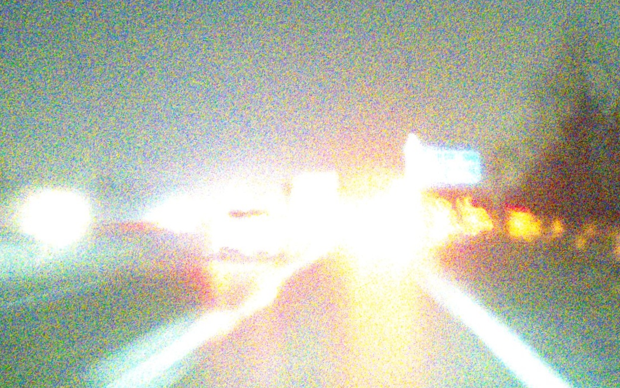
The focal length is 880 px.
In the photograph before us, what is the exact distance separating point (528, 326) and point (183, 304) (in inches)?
230

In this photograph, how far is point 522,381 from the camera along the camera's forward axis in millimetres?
7965

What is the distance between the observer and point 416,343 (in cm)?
1052

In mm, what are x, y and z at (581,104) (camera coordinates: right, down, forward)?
(14058, -4411, 44578)

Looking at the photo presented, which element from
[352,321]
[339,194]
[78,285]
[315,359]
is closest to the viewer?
[315,359]

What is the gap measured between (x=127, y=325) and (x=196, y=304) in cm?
258

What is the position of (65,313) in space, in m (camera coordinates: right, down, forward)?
(-3.75, 1.74, 13.87)

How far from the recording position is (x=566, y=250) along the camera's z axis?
31730 mm

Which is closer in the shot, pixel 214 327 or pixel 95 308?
pixel 214 327

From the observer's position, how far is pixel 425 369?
28.5 ft

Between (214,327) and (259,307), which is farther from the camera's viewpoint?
(259,307)

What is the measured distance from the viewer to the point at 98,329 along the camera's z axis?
1186 cm

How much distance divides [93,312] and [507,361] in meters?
7.35

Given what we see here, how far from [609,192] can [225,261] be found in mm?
24538

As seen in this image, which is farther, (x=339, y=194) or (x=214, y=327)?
(x=339, y=194)

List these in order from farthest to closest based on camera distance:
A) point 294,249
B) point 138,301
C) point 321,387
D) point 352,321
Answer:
point 294,249
point 138,301
point 352,321
point 321,387

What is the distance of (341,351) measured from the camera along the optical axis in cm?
991

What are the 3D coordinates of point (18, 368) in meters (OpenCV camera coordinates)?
(-2.92, 1.68, 9.11)

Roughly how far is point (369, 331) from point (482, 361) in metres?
2.66

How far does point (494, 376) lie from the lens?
8325mm

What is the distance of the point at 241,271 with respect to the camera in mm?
26813

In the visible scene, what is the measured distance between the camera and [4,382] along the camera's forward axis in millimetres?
8174

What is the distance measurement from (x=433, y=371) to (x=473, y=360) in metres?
1.09
